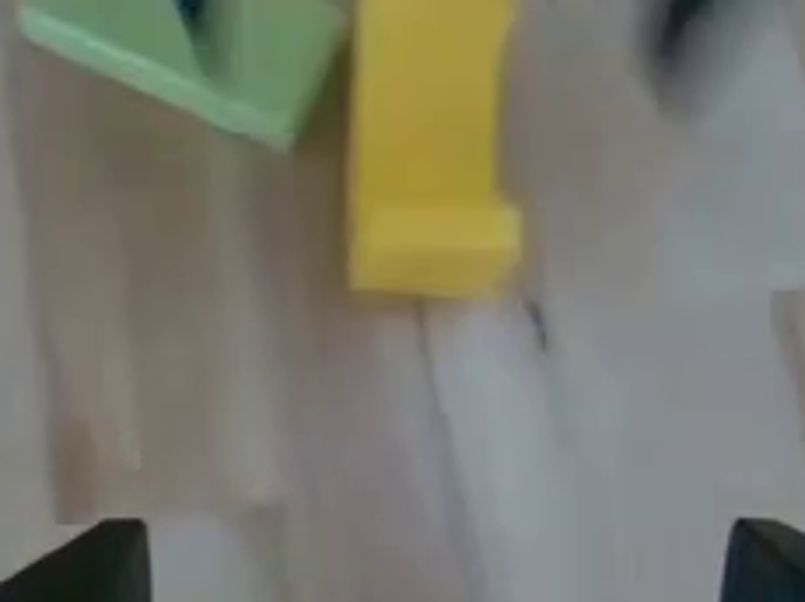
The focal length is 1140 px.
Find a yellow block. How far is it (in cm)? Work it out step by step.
Position in the image: (435, 229)
Endpoints: (355, 124), (498, 124)
Size in pixels = 498 − 355 = 143 px
Real size ≈ 2.8 cm
Depth = focal length × real size ÷ size in pixels = 1140 × 2.8 ÷ 143 = 22.3 cm
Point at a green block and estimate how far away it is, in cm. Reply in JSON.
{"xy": [99, 15], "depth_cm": 22.6}
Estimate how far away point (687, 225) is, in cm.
24.6
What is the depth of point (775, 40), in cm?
25.9
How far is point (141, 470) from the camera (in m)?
0.222
